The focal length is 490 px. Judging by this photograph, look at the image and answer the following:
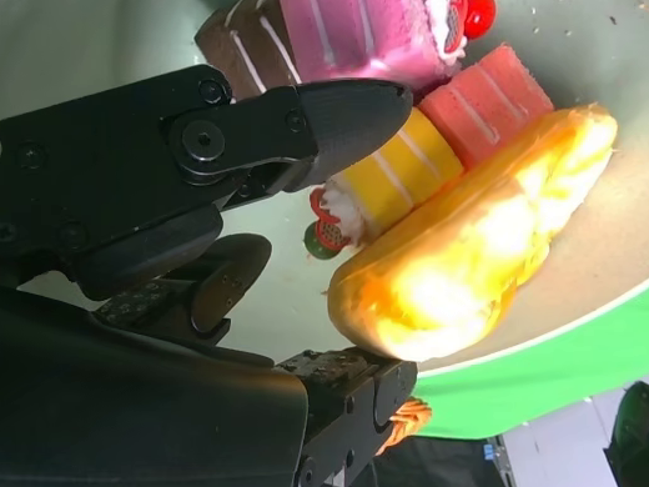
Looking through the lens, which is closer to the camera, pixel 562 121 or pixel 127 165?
pixel 127 165

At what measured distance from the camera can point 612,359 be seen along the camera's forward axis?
44.8cm

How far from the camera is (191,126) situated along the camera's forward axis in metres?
0.074

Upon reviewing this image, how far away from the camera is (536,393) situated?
0.502 meters

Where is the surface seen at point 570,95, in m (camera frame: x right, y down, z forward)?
(0.084, -0.050, 0.166)

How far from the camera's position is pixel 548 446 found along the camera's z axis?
77.22 inches

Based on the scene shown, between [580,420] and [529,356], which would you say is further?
[580,420]

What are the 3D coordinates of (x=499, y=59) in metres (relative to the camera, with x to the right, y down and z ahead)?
(0.049, -0.051, 0.137)

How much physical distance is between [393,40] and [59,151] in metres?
0.084

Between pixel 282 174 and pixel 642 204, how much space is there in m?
0.124

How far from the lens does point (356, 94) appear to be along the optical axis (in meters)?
0.093

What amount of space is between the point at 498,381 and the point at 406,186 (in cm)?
39.4

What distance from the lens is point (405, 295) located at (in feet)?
0.404

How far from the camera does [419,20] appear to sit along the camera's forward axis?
4.72 inches

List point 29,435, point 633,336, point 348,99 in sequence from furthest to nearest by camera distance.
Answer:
point 633,336 > point 348,99 > point 29,435

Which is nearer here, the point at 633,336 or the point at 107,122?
the point at 107,122

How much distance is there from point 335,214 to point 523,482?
2312 mm

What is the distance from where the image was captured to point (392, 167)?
13.0 centimetres

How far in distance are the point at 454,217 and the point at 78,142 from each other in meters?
0.087

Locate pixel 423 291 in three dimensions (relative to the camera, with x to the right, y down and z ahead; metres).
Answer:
(0.025, 0.012, 0.124)

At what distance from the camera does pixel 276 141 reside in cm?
8.2

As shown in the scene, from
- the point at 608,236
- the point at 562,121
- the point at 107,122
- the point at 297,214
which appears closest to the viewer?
the point at 107,122

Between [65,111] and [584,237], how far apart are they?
0.534 ft
